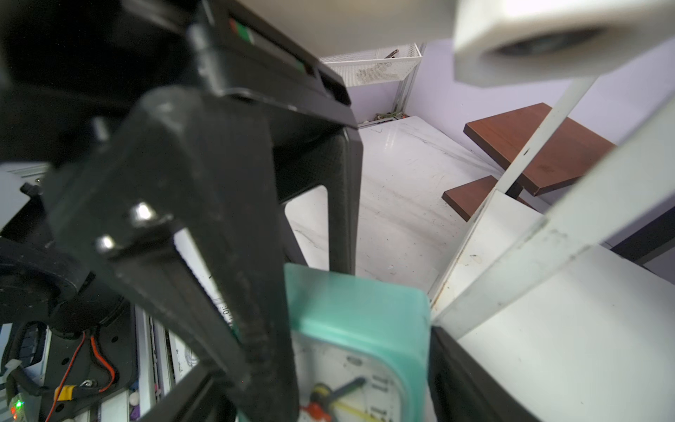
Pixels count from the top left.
In the plane normal to the approach direction, the tool must move to align with the mint-green alarm clock at (359, 321) by 0.7cm right and 3.0cm up.
